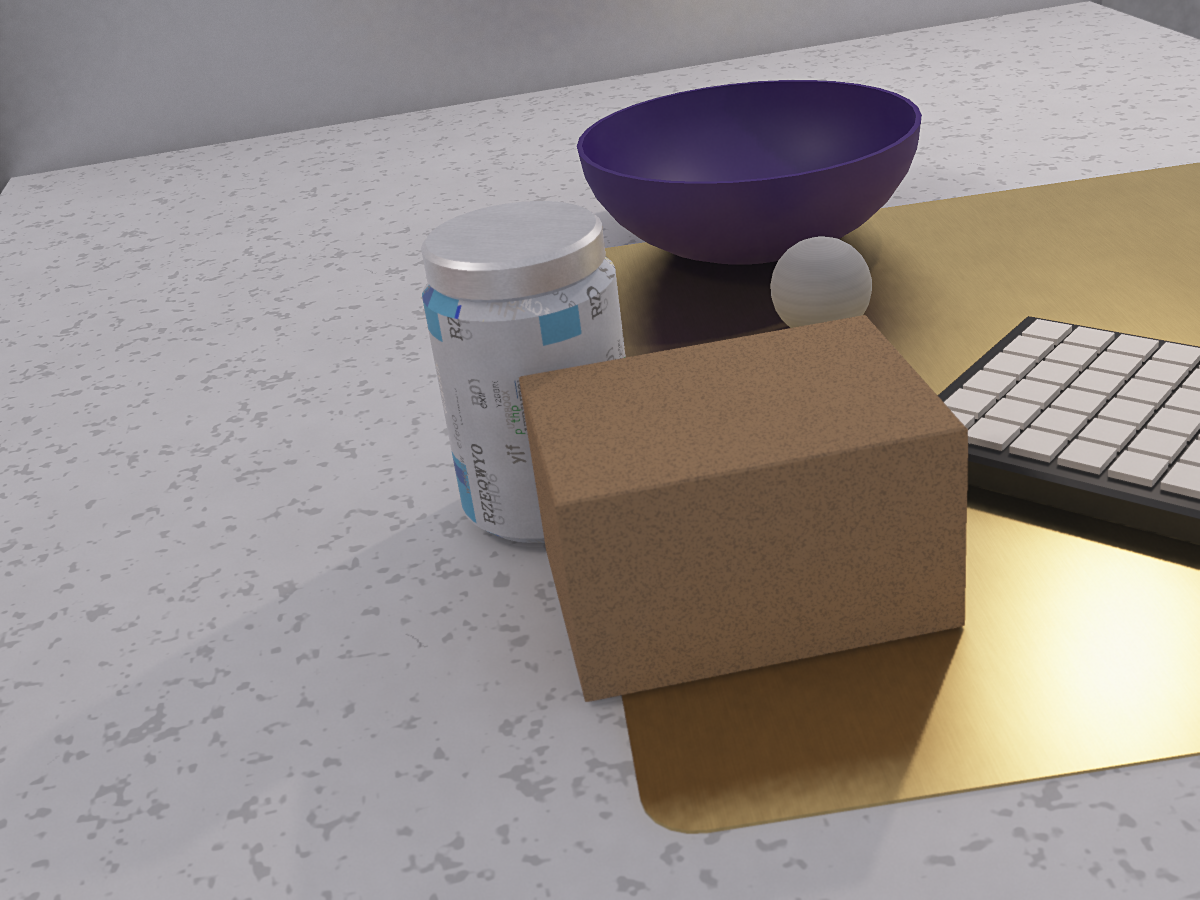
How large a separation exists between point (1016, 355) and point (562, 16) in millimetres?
654

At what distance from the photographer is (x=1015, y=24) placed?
1.166 meters

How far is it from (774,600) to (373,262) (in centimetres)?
46.9

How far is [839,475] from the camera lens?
0.425m

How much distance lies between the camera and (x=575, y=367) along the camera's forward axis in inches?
19.46

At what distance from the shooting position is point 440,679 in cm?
47.1

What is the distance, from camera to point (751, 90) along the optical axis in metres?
0.847

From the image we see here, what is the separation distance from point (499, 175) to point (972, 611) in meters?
0.586

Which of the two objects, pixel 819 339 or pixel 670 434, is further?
pixel 819 339

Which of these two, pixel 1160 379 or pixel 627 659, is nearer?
pixel 627 659

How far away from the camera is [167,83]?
43.14 inches

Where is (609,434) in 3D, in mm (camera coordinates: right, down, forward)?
(3, -5, 447)

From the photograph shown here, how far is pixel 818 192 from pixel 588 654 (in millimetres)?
338

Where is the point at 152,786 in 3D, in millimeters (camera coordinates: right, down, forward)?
(-142, 107, 440)

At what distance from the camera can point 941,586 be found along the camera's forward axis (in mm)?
451

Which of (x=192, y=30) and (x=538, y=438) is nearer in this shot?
(x=538, y=438)

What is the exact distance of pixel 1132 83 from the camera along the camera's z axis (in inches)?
38.62
